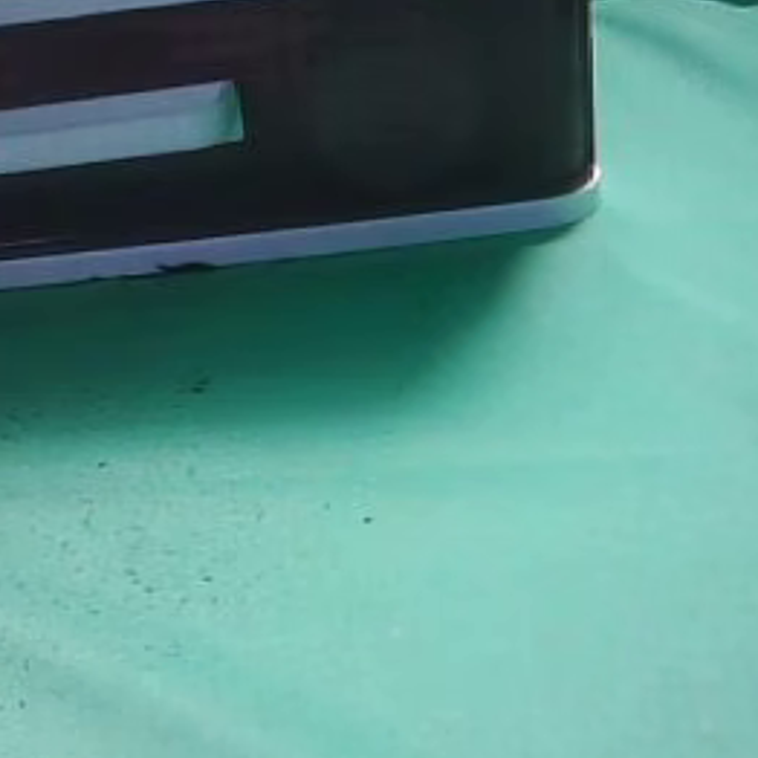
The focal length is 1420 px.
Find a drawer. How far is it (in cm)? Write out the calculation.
Position in the image: (415, 94)
Edges: (110, 15), (140, 244)
Apparent size = √((140 − 110)² + (244 − 15)²) = 231 px
Real size ≈ 7.8 cm
Depth = focal length × real size / apparent size = 1420 × 7.8 / 231 = 47.9 cm
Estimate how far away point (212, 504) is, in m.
0.39
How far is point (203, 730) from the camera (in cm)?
31.8
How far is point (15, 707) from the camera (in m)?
0.33
